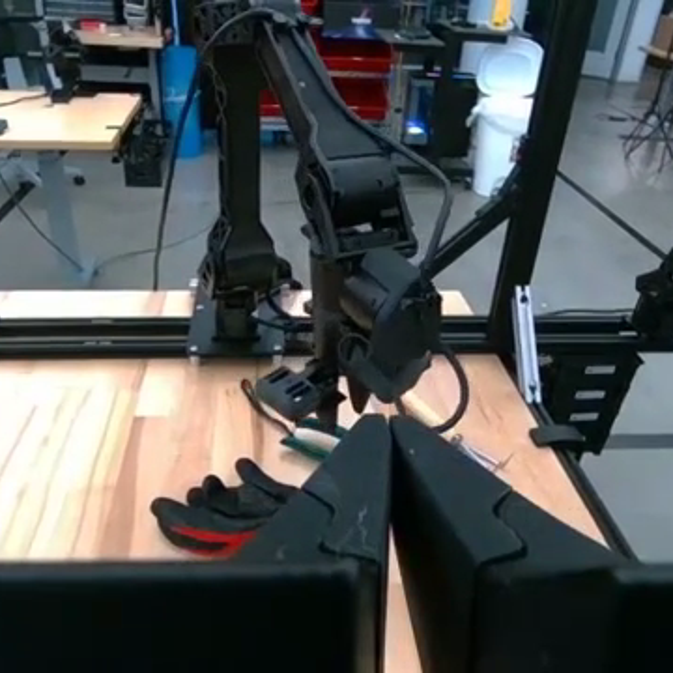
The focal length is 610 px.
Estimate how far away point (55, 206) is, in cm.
263.4
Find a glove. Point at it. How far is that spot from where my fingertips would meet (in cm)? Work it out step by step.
Where the fingertips would meet: at (391, 448), depth ≈ 11.0 cm
Glove: at (208, 524), depth ≈ 51.3 cm
Forward = object depth - fingertip depth = 51.3 - 11.0 = 40.3 cm
Right of the fingertips ≈ -11.8 cm
Down from the fingertips ≈ 13.5 cm
Distance = sqrt(forward^2 + right^2 + down^2) = sqrt(40.3^2 + (-11.8)^2 + 13.5^2) = 44.1 cm
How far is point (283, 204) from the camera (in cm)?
384.2
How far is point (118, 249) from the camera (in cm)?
303.8
